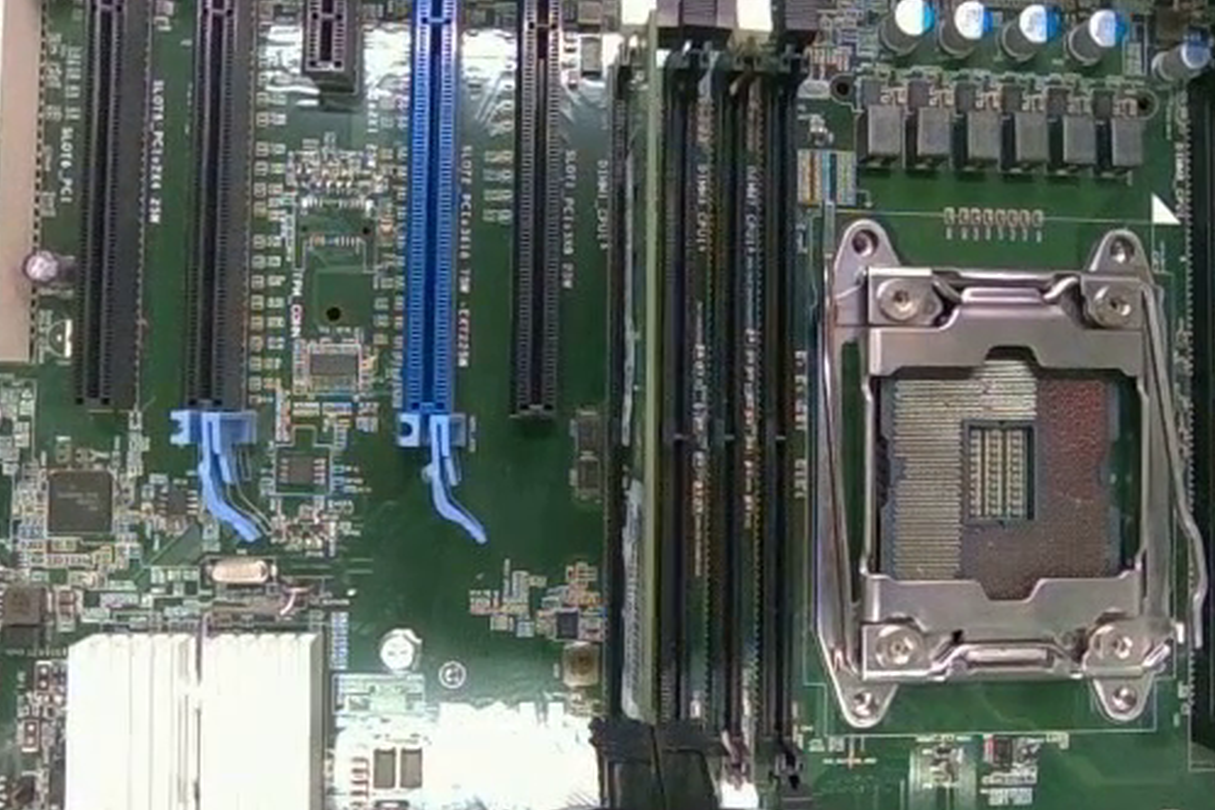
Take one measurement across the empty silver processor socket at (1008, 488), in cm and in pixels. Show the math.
True size ≈ 8.4 cm
Edges: (1005, 272), (1011, 677)
Size in pixels = √((1011 - 1005)² + (677 - 272)²) = 405 px
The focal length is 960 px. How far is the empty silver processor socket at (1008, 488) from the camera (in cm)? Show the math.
Depth = focal length · true size / size in pixels = 960 · 8.4 / 405 = 19.9 cm
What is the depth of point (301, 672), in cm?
18.3
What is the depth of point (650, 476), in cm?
18.0
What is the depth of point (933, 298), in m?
0.20
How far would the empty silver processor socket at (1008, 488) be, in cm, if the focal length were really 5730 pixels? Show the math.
Depth = focal length · true size / size in pixels = 5730 · 8.4 / 405 = 118.8 cm
